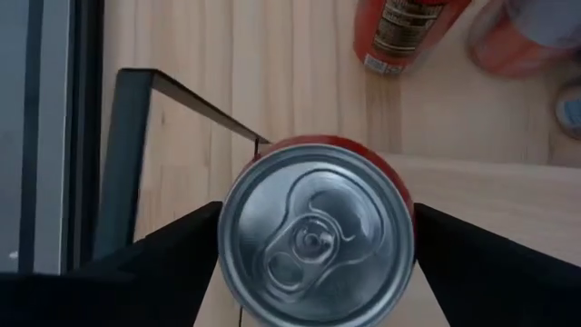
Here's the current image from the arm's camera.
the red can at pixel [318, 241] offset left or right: Left 3 mm.
